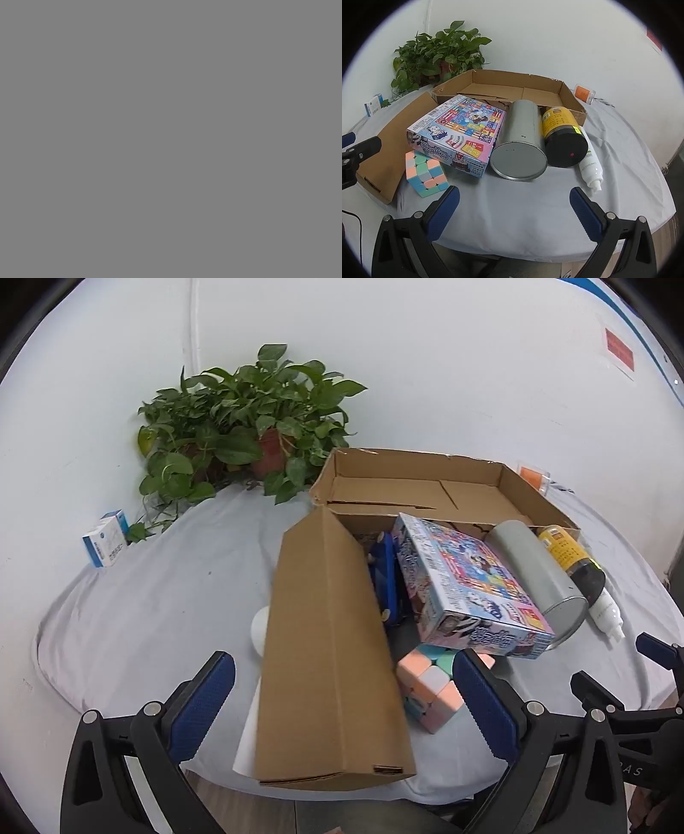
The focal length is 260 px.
Relative to the camera, point (181, 620) sits at a depth of 33 centimetres.
Point (518, 745) sits 5 centimetres from the camera.
From the camera's viewpoint, the closer of point (245, 538) and point (405, 379) is point (245, 538).
The depth of point (216, 365) is 58 centimetres.
Point (268, 410) has a depth from the camera of 52 centimetres.
The range from the camera to point (448, 389) is 64 centimetres.
The 3D distance between point (448, 389) and point (216, 365) comes to 75 centimetres.
